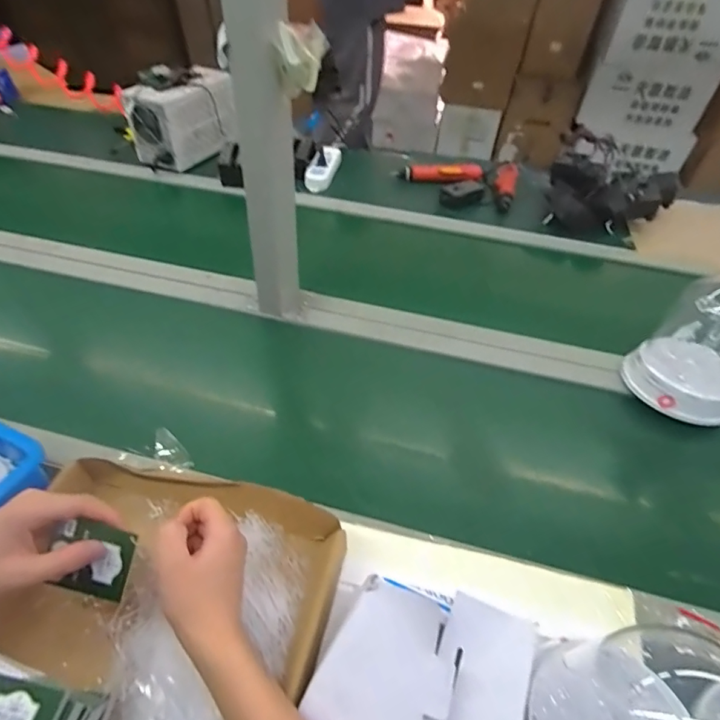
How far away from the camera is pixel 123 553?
0.362 meters

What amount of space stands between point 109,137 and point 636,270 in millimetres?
1335

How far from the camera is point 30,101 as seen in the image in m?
1.398

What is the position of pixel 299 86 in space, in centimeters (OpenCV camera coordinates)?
(-7.2, -31.7, 55.4)

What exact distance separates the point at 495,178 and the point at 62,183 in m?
1.056

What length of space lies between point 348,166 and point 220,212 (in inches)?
13.80

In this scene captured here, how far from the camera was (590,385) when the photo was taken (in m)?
0.687

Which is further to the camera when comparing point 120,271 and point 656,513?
point 120,271

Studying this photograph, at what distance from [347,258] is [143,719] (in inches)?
41.94

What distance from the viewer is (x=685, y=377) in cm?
63.3

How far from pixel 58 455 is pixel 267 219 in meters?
0.433

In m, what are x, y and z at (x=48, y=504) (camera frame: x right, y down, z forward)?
(-0.249, 0.116, 0.345)

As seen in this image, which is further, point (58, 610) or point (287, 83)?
point (287, 83)

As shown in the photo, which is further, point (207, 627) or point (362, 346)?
point (362, 346)

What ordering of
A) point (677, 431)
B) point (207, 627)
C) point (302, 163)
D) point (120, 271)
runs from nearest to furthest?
point (207, 627) → point (677, 431) → point (120, 271) → point (302, 163)

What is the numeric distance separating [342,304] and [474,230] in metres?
0.399

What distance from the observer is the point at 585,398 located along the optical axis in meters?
0.676

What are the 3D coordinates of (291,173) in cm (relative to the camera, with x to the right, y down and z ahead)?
(-9.8, -25.9, 65.8)

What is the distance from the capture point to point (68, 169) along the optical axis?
1137mm

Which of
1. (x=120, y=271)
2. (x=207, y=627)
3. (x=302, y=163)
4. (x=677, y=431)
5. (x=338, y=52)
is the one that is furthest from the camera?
(x=338, y=52)

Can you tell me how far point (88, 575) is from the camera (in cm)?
35.7

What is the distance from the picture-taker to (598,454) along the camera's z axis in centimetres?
63.0

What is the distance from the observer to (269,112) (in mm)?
596
